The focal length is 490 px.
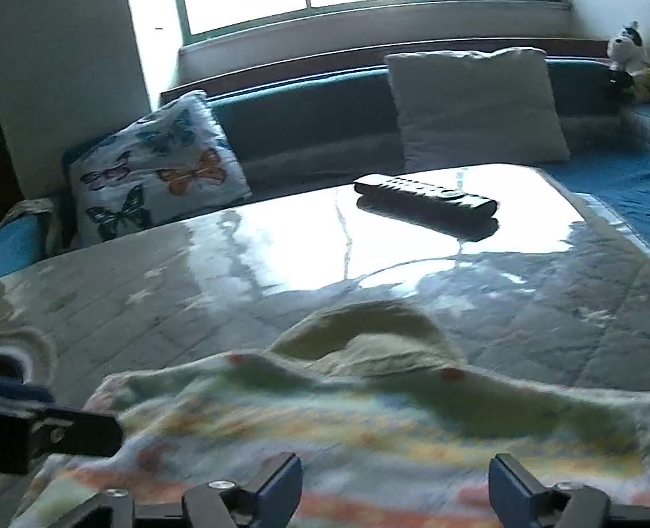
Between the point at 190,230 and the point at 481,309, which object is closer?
the point at 481,309

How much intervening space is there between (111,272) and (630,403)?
477 mm

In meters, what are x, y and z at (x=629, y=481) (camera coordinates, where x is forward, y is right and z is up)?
(0.137, 0.109, -0.076)

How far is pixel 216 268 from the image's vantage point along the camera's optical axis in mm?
425

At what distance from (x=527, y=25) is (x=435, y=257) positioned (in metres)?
2.48

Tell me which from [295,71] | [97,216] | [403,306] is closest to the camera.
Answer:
[403,306]

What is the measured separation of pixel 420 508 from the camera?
5.81 inches

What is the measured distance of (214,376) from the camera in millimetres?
231

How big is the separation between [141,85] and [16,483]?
1.95m

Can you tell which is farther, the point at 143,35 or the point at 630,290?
the point at 143,35

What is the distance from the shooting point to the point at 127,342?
1.121 ft

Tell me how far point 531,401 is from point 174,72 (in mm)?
2483

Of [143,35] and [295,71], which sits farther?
[295,71]

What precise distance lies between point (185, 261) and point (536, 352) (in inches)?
13.06

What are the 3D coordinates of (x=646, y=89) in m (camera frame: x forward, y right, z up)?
(1.482, 1.179, 0.732)

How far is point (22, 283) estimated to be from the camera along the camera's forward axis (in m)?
0.54

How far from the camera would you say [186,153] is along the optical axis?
163.0cm

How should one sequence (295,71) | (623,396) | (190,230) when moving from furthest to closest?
1. (295,71)
2. (190,230)
3. (623,396)

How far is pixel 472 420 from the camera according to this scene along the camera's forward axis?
0.614ft

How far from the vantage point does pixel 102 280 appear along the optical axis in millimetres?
470

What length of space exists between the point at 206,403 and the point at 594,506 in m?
0.18

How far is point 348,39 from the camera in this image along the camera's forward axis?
232.2cm

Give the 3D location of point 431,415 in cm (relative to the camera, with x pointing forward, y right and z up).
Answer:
(19.3, 4.4, -6.3)
